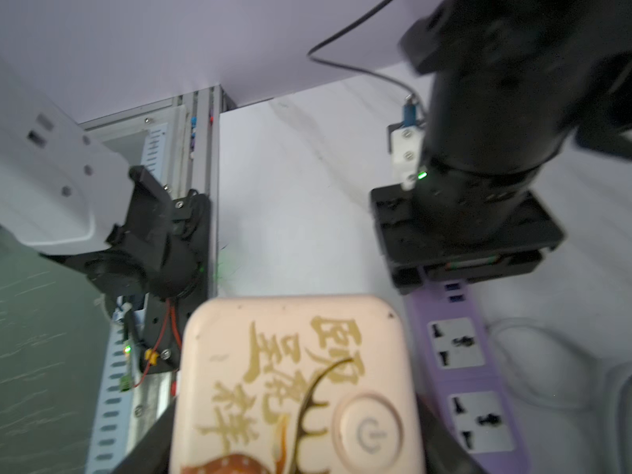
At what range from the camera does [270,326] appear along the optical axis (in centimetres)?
6.3

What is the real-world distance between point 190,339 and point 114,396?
306mm

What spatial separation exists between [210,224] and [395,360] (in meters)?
0.318

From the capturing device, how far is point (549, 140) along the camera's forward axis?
0.114 m

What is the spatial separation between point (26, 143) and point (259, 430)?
6.59 inches

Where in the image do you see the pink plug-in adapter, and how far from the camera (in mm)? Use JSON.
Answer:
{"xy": [295, 385], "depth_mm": 59}

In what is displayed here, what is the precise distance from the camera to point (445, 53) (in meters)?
0.098

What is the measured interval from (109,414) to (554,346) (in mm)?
421

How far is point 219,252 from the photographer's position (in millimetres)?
319

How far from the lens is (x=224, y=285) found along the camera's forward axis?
0.988ft

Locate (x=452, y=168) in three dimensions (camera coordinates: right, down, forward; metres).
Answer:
(0.065, -0.031, 0.133)

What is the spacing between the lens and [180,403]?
0.188ft

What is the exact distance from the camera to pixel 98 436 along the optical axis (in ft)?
0.830

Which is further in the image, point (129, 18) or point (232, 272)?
point (129, 18)

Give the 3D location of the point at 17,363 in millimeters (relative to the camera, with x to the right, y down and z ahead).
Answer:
(-364, 143, 295)

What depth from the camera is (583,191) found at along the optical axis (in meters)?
0.289

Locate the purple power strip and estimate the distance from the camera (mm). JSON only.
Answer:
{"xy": [457, 369], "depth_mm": 205}

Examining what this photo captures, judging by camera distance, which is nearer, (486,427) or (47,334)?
(486,427)
